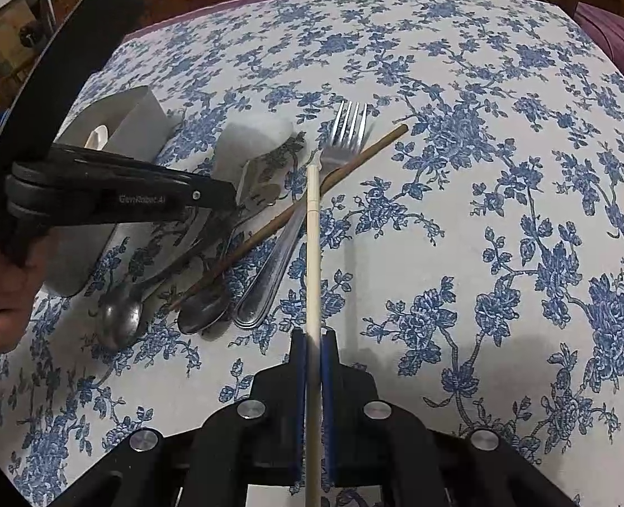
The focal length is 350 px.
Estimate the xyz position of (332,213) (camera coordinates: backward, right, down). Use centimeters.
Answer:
(-21.4, 1.3, -2.5)

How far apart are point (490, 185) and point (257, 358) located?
0.583 ft

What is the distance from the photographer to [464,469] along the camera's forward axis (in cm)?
6.2

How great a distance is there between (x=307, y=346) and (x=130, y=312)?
5.90 inches

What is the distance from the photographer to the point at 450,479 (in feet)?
0.21

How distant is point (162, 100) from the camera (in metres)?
0.37

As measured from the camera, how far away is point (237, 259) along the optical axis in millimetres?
210

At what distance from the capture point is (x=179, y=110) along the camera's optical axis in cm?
34.1

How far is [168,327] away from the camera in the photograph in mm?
194

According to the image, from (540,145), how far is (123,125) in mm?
337

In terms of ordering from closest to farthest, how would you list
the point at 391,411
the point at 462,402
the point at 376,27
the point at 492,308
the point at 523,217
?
the point at 391,411 < the point at 462,402 < the point at 492,308 < the point at 523,217 < the point at 376,27

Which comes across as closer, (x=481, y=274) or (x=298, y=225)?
(x=481, y=274)

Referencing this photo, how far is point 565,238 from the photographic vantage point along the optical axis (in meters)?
0.17

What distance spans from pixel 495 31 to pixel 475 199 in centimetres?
31.0

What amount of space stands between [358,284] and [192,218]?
5.17 inches

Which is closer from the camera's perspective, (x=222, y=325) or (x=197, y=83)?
(x=222, y=325)

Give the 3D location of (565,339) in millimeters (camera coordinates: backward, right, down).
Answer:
(-139, 131, 44)

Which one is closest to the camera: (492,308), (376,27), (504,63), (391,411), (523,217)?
(391,411)

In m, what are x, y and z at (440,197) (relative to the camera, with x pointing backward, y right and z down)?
(-0.203, 0.080, -0.035)

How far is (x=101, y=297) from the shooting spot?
0.722 feet

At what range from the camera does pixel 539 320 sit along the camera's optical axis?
0.488ft

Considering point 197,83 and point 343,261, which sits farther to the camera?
point 197,83

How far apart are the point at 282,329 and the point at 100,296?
0.15 m
